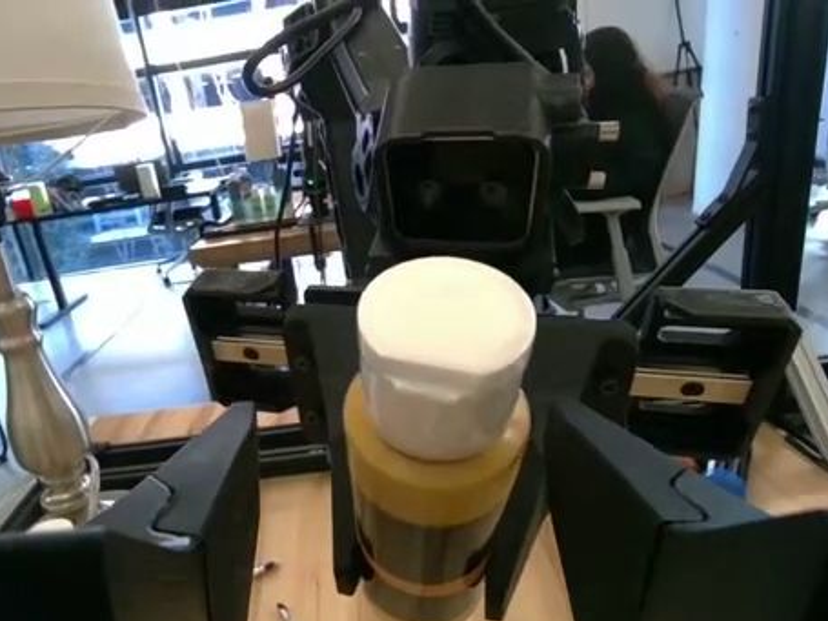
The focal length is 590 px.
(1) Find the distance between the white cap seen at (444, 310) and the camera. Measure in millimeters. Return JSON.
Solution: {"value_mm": 88}
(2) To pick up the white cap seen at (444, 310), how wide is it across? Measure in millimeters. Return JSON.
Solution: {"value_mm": 24}
